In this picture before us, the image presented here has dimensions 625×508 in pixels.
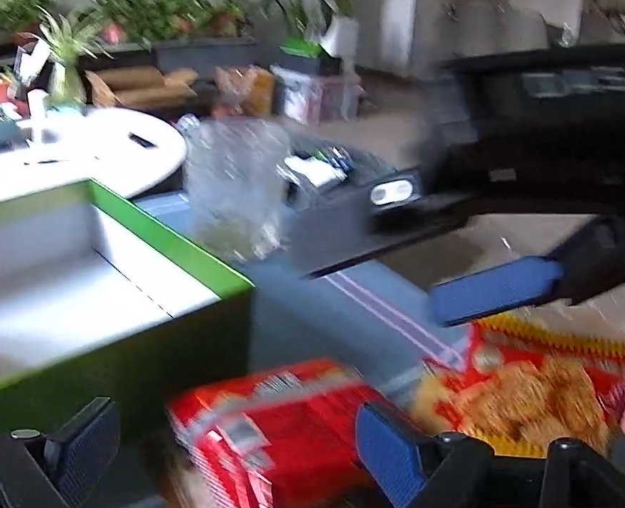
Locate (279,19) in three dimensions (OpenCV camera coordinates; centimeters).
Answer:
(-15.6, -138.2, 294.1)

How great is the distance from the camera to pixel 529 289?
0.19 metres

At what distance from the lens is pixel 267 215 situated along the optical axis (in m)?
0.40

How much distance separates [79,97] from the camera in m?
1.15

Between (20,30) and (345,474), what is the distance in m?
2.42

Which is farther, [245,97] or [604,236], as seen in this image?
[245,97]

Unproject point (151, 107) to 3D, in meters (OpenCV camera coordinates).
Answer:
(-0.671, -0.635, 2.160)

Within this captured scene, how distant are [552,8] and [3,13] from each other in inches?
185.87

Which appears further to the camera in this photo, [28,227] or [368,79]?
[368,79]

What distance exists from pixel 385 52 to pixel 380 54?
0.05 metres

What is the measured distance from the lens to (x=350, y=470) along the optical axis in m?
0.20

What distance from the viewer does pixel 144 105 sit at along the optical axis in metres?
2.12

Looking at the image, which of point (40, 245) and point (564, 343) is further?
point (40, 245)

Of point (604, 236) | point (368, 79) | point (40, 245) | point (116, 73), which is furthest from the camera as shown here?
point (368, 79)

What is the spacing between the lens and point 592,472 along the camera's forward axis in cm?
8.2

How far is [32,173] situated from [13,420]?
729 millimetres

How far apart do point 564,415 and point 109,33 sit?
2572mm

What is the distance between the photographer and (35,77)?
1.13 meters

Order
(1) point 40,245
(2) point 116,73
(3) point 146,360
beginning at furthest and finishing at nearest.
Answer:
(2) point 116,73, (1) point 40,245, (3) point 146,360

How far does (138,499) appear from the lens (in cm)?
21.5

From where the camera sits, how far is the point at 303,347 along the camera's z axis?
33.1 cm

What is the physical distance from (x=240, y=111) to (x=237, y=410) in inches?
100.70

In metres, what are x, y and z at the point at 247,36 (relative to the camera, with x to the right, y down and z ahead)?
(-0.327, -1.194, 2.751)
